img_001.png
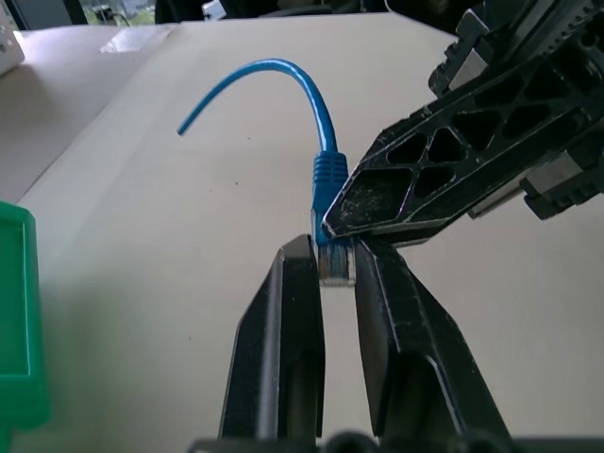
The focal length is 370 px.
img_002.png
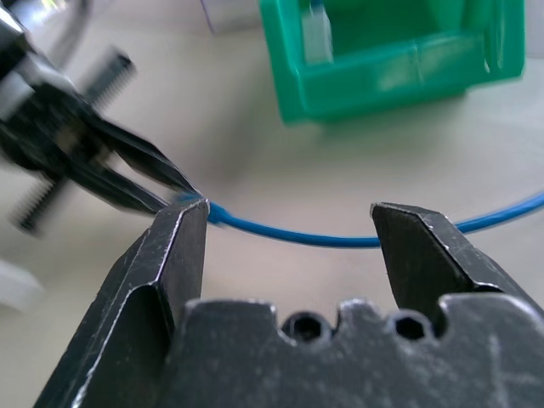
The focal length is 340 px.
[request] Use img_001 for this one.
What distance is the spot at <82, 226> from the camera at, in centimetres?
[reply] approximately 22.5 centimetres
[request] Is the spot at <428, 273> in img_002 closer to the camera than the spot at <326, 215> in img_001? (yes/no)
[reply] yes
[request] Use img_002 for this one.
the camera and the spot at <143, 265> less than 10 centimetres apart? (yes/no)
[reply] yes
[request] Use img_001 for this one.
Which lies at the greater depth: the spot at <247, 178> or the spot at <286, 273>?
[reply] the spot at <247, 178>
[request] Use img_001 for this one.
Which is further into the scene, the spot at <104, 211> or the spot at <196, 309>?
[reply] the spot at <104, 211>
